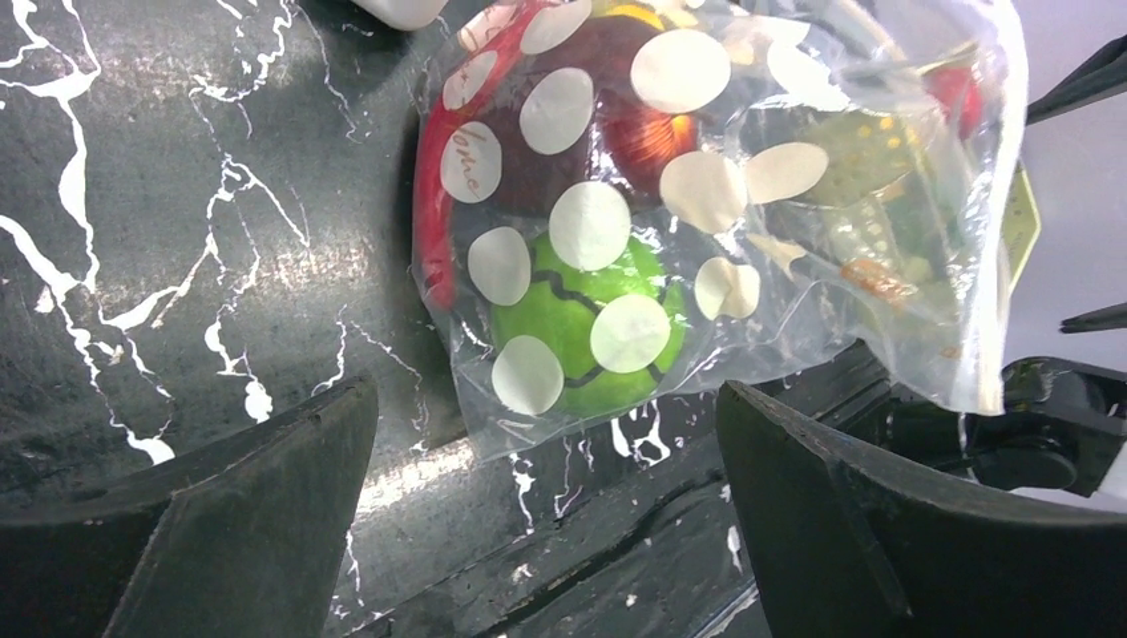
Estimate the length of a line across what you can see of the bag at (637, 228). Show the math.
True span ~ 20.5 cm
Edges: (415, 228), (1000, 228)
Span in the image = 1000 - 415 = 585 px
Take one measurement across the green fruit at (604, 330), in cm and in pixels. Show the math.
True span ~ 6.5 cm
Edges: (533, 259), (657, 383)
Span in the image = sqrt((657 - 533)**2 + (383 - 259)**2) = 175 px
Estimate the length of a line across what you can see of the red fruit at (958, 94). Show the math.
True span ~ 2.2 cm
Edges: (941, 68), (978, 124)
Span in the image = sqrt((978 - 941)**2 + (124 - 68)**2) = 67 px
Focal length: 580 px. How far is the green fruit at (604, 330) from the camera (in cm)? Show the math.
Depth = focal length * true span / span in the image = 580 * 6.5 / 175 = 21.5 cm
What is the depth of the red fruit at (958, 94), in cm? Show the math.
Depth = focal length * true span / span in the image = 580 * 2.2 / 67 = 19.0 cm
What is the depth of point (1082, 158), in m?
0.566
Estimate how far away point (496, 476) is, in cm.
25.4
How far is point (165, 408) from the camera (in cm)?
18.3
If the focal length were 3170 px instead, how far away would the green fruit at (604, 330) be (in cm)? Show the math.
Depth = focal length * true span / span in the image = 3170 * 6.5 / 175 = 117.7 cm
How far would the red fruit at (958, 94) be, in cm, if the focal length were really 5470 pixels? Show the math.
Depth = focal length * true span / span in the image = 5470 * 2.2 / 67 = 179.6 cm
